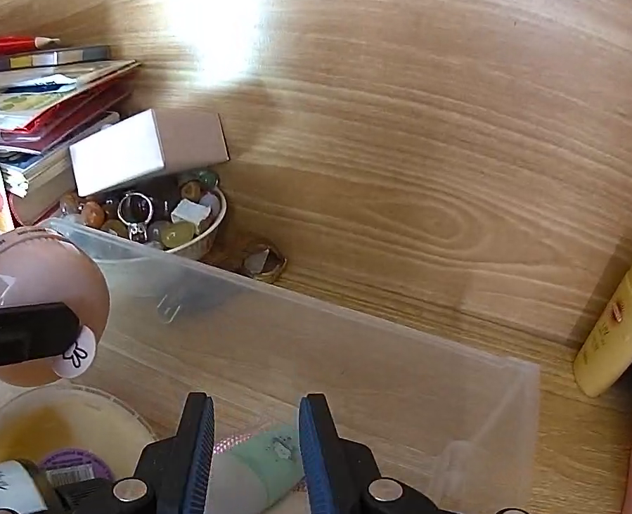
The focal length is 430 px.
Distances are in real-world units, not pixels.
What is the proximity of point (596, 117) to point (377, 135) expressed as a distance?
0.134 meters

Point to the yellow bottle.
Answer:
(625, 320)

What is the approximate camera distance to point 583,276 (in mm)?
253

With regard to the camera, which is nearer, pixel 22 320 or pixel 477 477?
pixel 22 320

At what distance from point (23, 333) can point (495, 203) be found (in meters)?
0.251

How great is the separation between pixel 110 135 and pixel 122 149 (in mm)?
12

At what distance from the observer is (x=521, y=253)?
261 millimetres

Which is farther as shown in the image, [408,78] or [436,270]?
[436,270]

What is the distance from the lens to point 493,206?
0.252 meters

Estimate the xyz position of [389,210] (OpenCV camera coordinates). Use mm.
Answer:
(47, -30, 275)

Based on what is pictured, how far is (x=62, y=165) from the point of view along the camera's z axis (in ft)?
0.762

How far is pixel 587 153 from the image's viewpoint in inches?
8.43

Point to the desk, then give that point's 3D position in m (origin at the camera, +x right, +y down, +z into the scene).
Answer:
(435,285), at (0.083, 0.018, 0.292)

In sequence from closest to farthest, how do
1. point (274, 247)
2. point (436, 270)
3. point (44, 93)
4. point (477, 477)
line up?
point (477, 477)
point (44, 93)
point (436, 270)
point (274, 247)

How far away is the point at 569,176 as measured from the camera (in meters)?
0.226

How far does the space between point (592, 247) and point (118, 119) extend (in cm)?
32.7

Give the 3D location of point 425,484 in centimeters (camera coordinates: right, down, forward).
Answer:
(5.7, 10.7, 18.6)

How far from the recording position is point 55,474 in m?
0.091

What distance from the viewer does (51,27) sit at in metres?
0.260
